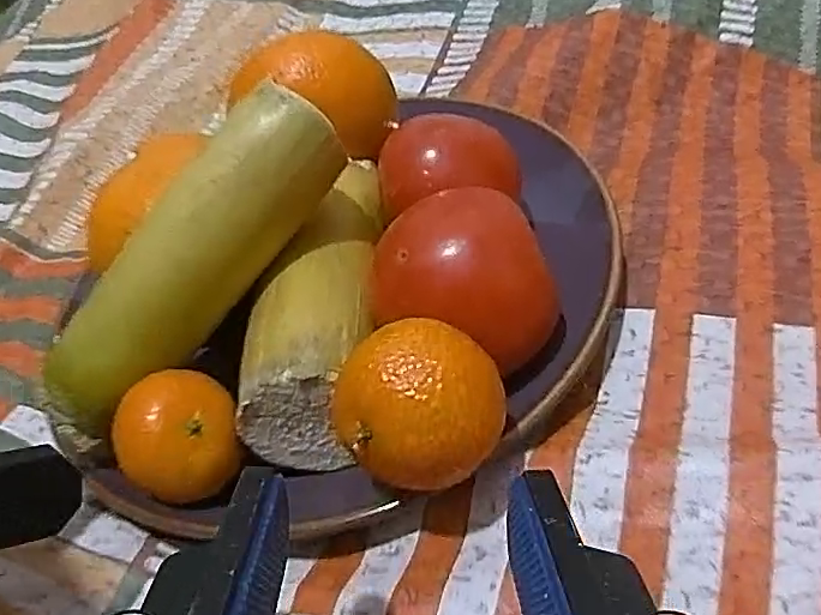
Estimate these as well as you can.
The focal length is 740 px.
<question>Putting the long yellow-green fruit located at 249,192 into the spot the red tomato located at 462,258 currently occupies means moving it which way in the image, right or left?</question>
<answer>right</answer>
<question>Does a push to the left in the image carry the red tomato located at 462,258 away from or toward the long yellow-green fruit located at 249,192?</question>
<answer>toward</answer>
